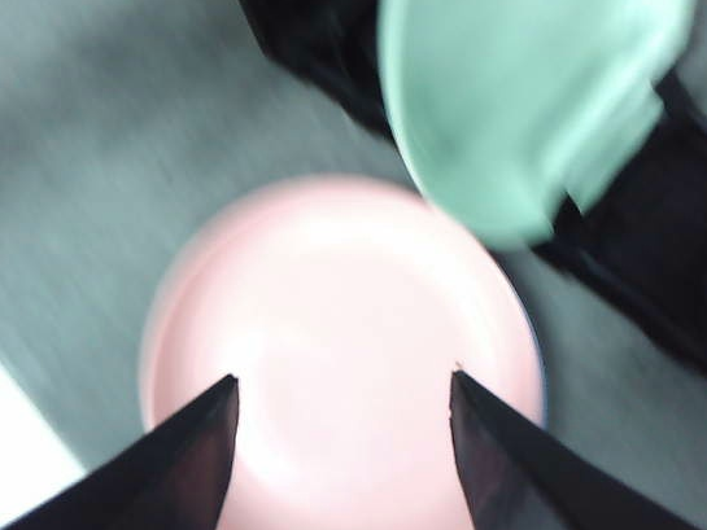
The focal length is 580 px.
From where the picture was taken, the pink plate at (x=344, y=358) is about 329 millimetres away.
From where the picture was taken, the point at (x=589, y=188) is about 314 millimetres away.
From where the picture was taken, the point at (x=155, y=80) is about 402 millimetres away.
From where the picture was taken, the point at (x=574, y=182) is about 315 millimetres away.
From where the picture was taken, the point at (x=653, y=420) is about 308 millimetres away.
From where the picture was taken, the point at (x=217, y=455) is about 106 millimetres away.
